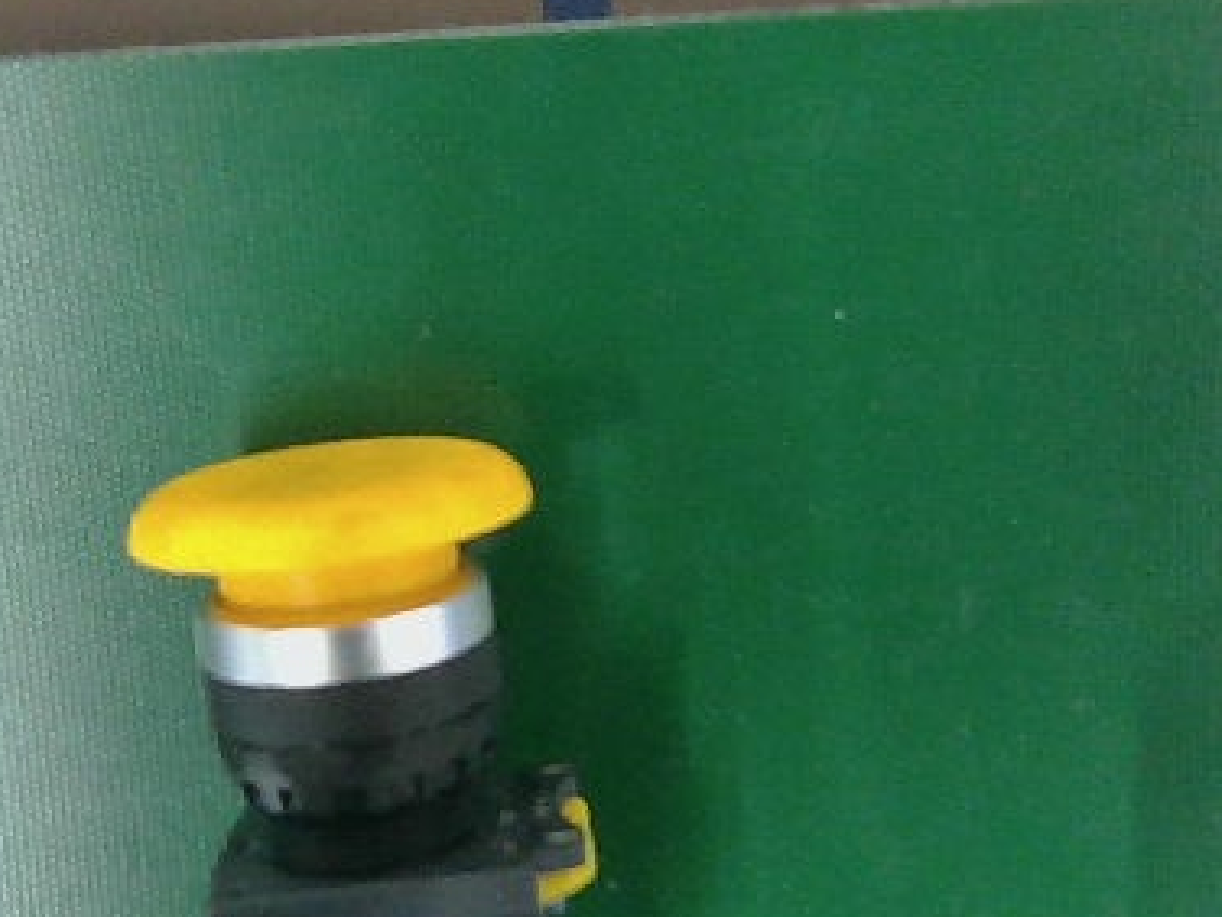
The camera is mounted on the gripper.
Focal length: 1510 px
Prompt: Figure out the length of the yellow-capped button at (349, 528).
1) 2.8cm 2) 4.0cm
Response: 2) 4.0cm

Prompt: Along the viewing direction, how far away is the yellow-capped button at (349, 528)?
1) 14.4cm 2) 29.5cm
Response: 1) 14.4cm

